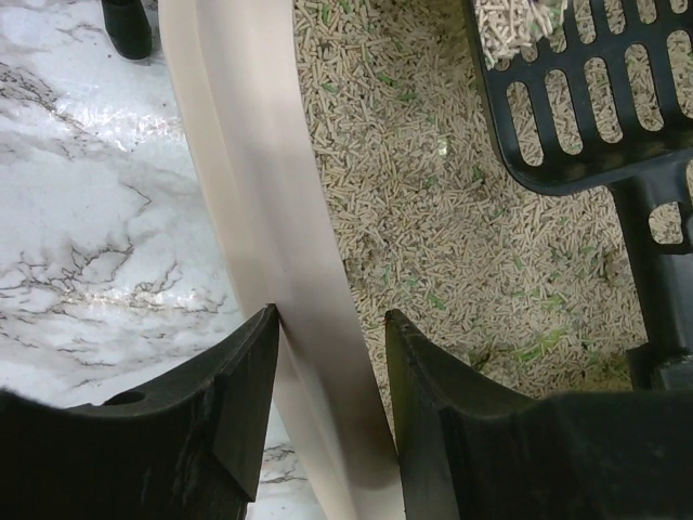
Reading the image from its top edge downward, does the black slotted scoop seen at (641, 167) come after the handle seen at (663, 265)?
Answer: No.
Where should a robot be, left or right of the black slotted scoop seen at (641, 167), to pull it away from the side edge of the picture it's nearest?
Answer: Left.
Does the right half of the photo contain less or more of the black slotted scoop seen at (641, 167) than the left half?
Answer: More.
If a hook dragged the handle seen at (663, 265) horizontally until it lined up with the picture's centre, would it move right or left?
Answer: Left.
